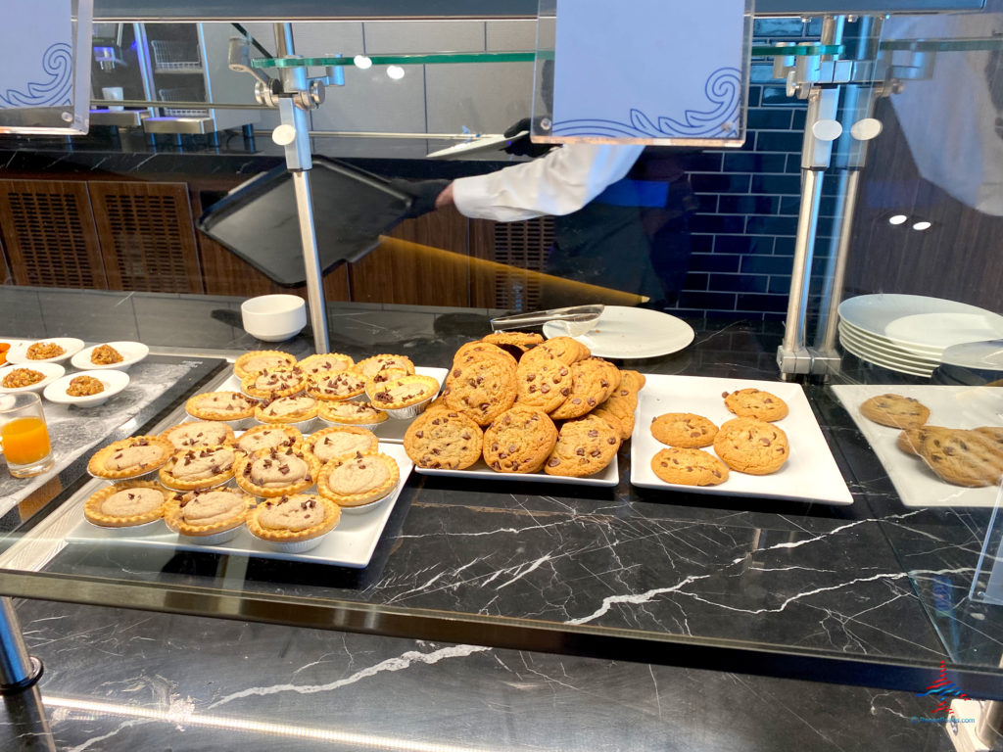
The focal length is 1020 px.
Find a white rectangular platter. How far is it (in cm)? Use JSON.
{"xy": [331, 550], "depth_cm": 95.4}
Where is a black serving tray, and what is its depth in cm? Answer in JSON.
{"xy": [279, 224], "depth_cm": 164.4}
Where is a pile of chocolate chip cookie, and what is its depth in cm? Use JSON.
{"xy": [527, 408], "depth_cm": 107.7}
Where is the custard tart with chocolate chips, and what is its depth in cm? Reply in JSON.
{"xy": [293, 518], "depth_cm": 95.6}
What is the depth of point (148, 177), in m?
2.315
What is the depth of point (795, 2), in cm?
94.4
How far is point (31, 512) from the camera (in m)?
1.006
